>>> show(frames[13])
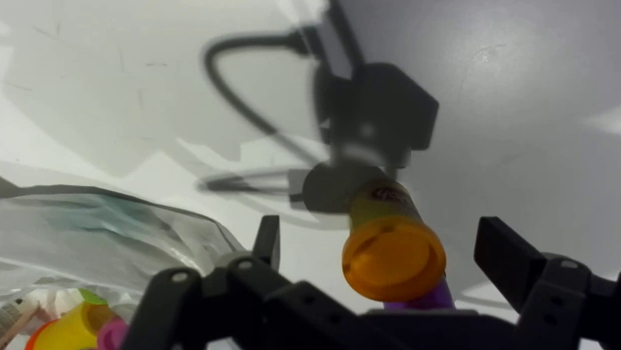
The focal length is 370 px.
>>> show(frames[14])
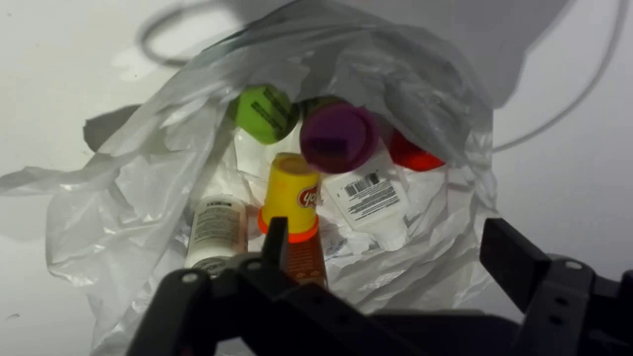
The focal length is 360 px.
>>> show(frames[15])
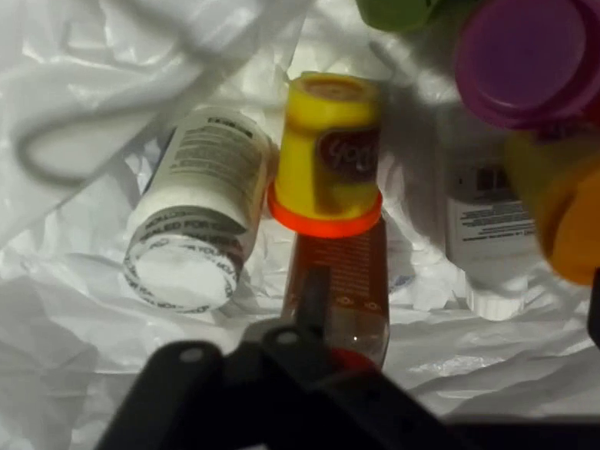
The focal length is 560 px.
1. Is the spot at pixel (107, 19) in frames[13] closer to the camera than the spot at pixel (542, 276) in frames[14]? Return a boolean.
false
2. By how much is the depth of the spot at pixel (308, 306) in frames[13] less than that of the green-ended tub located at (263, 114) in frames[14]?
12.9 centimetres
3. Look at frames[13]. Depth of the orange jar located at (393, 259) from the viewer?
roughly 18.5 centimetres
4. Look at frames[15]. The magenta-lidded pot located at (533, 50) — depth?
roughly 17.7 centimetres
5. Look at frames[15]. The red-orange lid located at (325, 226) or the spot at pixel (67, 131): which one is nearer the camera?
the spot at pixel (67, 131)
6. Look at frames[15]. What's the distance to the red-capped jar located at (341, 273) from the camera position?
roughly 23.9 centimetres
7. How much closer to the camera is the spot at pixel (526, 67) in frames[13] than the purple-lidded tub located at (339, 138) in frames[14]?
4.7 centimetres
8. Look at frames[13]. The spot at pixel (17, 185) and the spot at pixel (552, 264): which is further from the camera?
the spot at pixel (17, 185)
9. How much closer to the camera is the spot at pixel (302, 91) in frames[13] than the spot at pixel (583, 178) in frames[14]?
17.8 centimetres
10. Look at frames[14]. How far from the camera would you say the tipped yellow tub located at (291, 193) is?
roughly 26.9 centimetres
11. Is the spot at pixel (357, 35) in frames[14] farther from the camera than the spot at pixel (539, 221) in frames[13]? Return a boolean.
false
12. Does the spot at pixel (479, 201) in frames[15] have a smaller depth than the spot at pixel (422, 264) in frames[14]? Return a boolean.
true
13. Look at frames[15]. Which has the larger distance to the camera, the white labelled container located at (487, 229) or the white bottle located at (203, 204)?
the white labelled container
